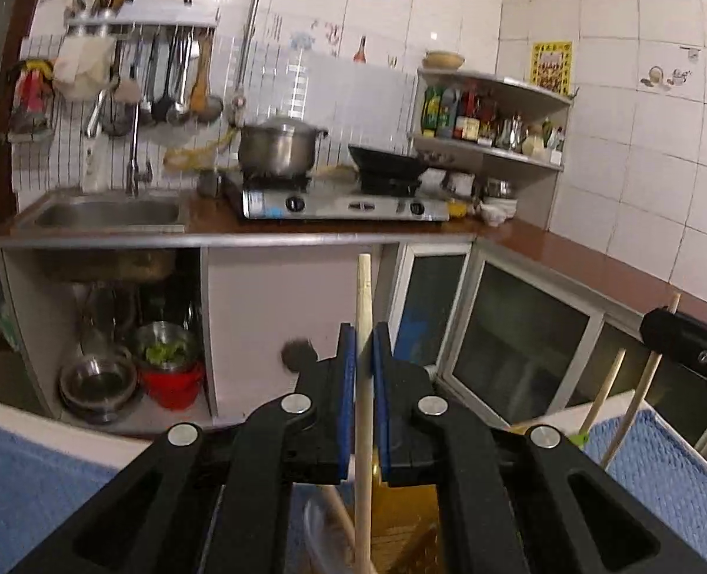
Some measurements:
* **farther from viewpoint the spot at x=159, y=217 vs the spot at x=274, y=66:** The spot at x=274, y=66
* **farther from viewpoint the spot at x=250, y=253 vs the spot at x=507, y=367:** The spot at x=507, y=367
* **distance from camera to the spot at x=387, y=256:** 116 centimetres
* **the spot at x=601, y=249 z-depth:** 131 centimetres
* **measured depth of the spot at x=120, y=149:** 105 centimetres
* **distance from the spot at x=274, y=66 to the spot at x=507, y=367:** 143 centimetres
